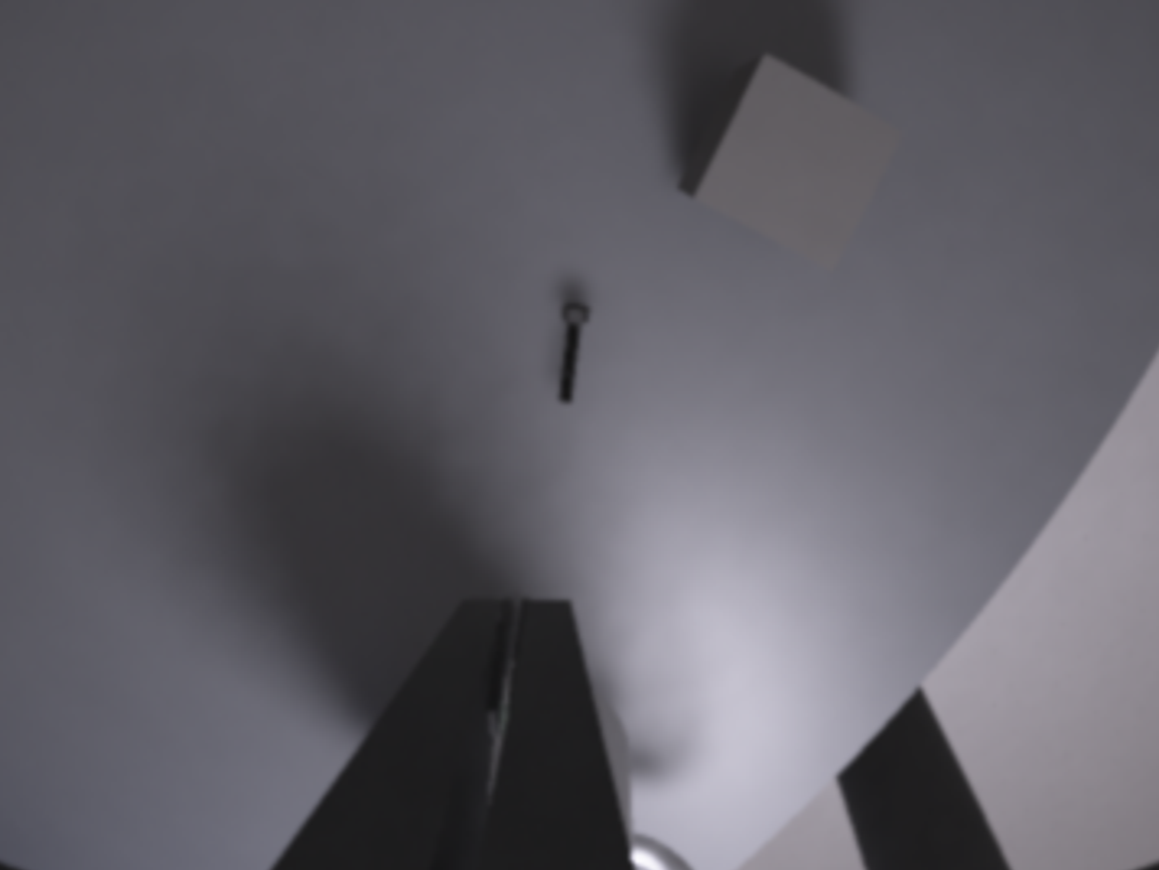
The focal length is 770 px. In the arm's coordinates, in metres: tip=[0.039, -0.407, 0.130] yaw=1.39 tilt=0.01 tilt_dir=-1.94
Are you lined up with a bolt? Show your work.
Bolt: at (571, 347)
Going straight down, the gripper lands at: (559, 360)
Offset right in the picture ≈ 0.004 m
Offset up in the picture ≈ 0.005 m
Picture right, in the arm's axes = (cos(yaw), sin(yaw)) = (cos(1.39), sin(1.39)) = (0.180, 0.984)
Picture up, in the arm's axes = (-sin(yaw), cos(yaw)) = (-0.984, 0.180)
Move = offset right × picture right + offset up × picture up = 0.004 × (0.180, 0.984) + 0.005 × (-0.984, 0.180) = (-0.004, 0.005) m
Goal = tip + move = (0.039, -0.407) + (-0.004, 0.005) = (0.035, -0.402) m
Distance to move = √((-0.004)² + 0.005²) = 0.006 m
Lined up (within 0.02 m)? 0.006 < 0.02, so yes
